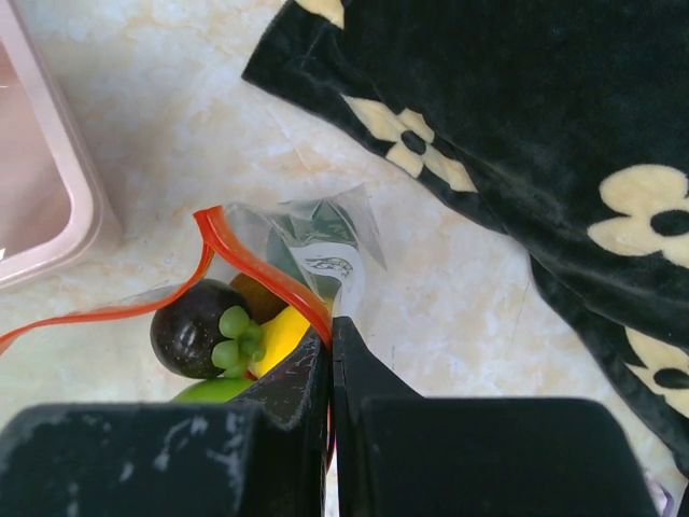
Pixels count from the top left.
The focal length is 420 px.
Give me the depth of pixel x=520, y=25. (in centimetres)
approx. 26.9 cm

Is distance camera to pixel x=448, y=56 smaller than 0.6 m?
yep

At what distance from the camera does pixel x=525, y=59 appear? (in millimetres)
approx. 278 mm

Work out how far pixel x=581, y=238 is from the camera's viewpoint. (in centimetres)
approx. 34.2 cm

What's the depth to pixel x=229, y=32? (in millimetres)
approx. 400 mm

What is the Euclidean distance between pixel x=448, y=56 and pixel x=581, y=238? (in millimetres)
approx. 180 mm

